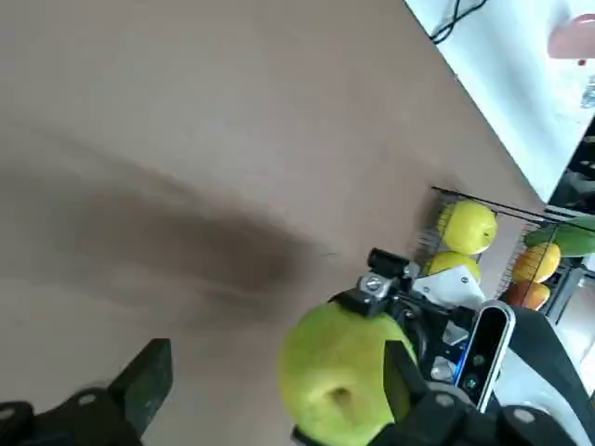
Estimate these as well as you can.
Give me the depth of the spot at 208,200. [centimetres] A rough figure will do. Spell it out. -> forty-nine centimetres
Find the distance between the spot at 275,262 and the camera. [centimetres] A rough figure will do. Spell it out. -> fifty-eight centimetres
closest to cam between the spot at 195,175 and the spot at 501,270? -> the spot at 195,175
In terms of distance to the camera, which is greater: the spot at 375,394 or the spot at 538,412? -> the spot at 375,394
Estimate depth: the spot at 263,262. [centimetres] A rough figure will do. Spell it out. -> fifty-seven centimetres
